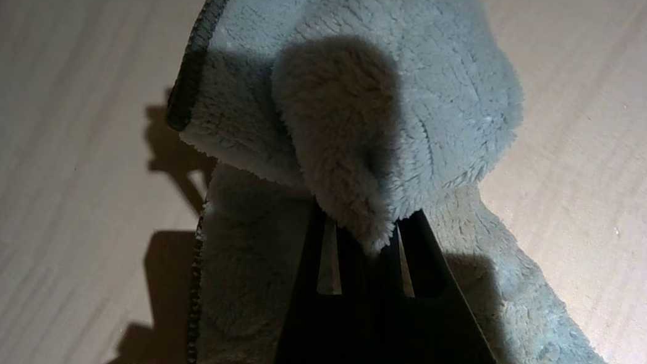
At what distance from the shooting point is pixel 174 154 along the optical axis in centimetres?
15.4

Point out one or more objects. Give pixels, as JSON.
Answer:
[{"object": "cloth", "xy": [363, 118]}]

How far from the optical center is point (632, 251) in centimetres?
16.2

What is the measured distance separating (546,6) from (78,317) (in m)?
0.221

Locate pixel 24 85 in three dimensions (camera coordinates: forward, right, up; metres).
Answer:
(0.152, -0.113, 0.036)

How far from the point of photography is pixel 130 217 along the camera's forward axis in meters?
0.153

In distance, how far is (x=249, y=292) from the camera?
141mm

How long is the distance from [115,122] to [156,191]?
0.100 feet

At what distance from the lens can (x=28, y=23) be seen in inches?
6.01

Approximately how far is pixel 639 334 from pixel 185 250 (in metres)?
0.187

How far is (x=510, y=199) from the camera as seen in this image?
6.29 inches

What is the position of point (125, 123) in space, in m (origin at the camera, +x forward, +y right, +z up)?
(0.154, -0.075, 0.022)

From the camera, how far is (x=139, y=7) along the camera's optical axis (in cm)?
15.5

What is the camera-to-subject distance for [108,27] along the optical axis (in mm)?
154

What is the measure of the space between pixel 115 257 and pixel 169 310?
1.13 inches
